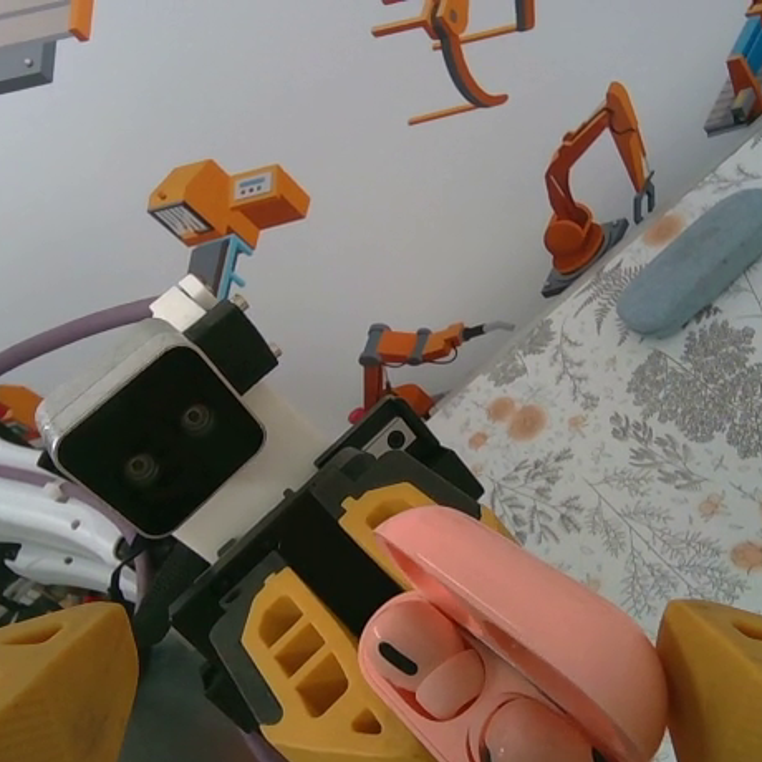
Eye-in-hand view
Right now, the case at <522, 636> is 0.7 in from the gripper tips.
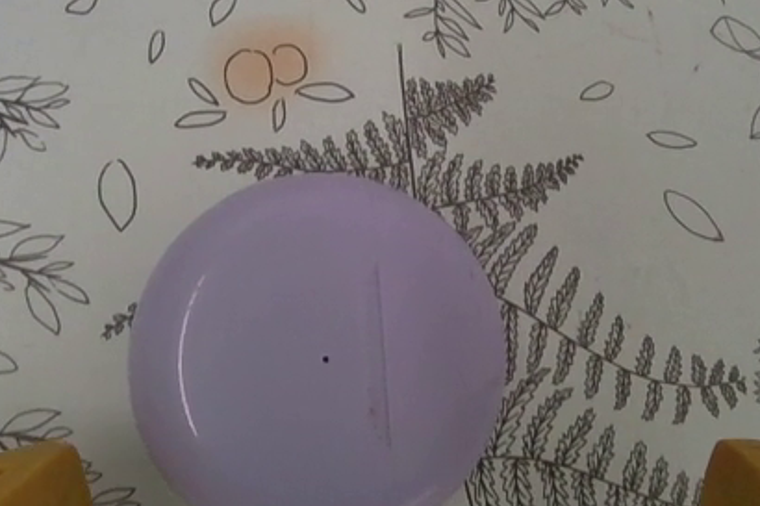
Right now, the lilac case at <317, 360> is 0.7 in from the gripper tips.
